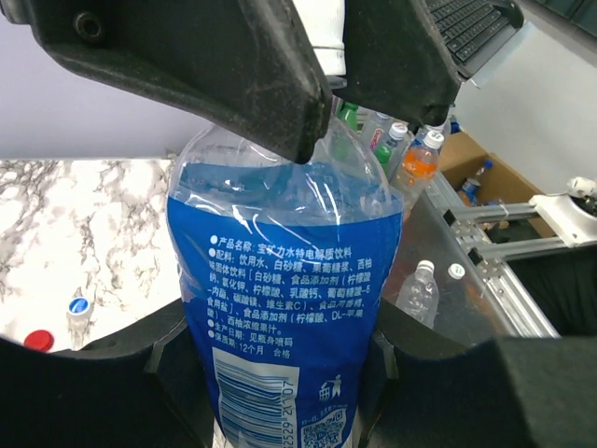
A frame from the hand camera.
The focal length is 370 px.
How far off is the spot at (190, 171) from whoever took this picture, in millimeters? approx. 86 mm
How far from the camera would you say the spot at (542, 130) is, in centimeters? approx. 194.6 cm
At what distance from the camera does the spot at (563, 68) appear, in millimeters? approx. 1823 mm
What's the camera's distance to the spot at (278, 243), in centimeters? approx. 7.4 cm
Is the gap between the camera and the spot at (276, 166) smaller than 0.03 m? no
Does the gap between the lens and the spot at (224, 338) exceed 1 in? yes
